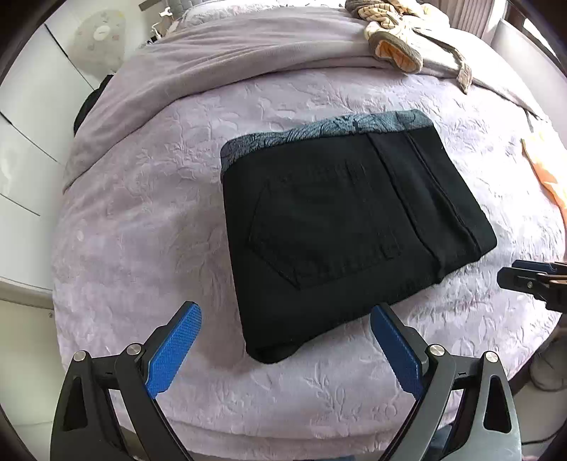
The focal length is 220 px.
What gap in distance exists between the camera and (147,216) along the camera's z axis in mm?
273

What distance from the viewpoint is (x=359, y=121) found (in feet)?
0.640

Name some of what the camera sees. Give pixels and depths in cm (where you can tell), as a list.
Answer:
- lilac bedspread [142, 227]: 26.9 cm
- grey blanket [230, 60]: 28.6 cm
- fan [103, 39]

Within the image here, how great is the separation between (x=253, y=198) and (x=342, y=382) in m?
0.197

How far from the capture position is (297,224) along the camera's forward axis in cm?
17.7

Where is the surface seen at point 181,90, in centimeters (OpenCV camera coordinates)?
(-19.8, -28.8, 30.9)

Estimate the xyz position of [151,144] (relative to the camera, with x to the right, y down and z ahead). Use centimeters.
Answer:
(-23.2, -16.9, 30.1)

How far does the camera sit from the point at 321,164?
189 millimetres

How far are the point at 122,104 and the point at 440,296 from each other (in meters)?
0.658

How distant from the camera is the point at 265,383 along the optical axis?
19.2 centimetres

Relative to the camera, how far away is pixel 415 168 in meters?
0.190

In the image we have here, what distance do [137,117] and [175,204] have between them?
0.251 meters

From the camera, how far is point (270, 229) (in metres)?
0.176

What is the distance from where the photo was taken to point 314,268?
0.169 metres

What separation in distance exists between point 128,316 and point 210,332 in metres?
0.135
